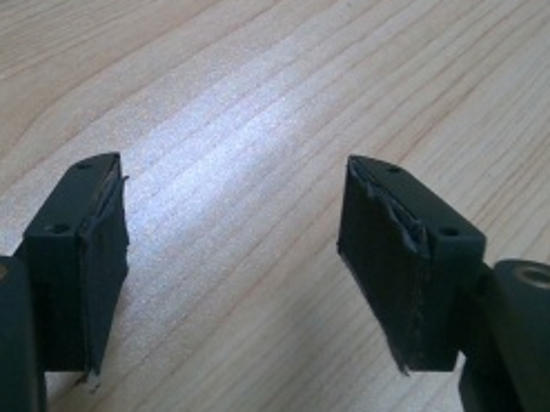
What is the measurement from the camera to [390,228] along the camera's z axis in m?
0.09

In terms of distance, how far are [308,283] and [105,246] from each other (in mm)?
58

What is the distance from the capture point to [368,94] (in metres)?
0.15

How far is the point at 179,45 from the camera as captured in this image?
0.461 ft

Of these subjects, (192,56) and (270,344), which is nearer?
(270,344)

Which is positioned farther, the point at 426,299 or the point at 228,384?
the point at 228,384

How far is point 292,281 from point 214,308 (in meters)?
0.02

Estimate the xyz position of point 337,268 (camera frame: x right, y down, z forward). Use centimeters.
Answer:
(1.6, 1.6, 12.9)

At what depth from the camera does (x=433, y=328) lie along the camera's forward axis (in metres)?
0.08

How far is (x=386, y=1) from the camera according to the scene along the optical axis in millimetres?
175

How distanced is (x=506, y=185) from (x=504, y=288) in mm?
96

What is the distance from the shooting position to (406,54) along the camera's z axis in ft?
0.55

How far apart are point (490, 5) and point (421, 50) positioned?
1.68 inches

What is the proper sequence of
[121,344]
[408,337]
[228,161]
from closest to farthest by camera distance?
[408,337]
[121,344]
[228,161]

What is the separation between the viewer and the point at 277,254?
125 mm

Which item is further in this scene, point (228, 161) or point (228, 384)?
point (228, 161)

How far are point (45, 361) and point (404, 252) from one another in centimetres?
6.0

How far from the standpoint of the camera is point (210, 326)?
0.11 metres

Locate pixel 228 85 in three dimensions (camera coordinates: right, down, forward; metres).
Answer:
(-0.014, -0.035, 0.140)

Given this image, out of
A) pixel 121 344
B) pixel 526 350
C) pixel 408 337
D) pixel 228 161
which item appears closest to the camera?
pixel 526 350

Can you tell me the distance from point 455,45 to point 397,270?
4.76 inches

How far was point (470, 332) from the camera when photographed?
7.6 centimetres

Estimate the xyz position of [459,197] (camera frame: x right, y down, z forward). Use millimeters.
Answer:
(53, -3, 150)
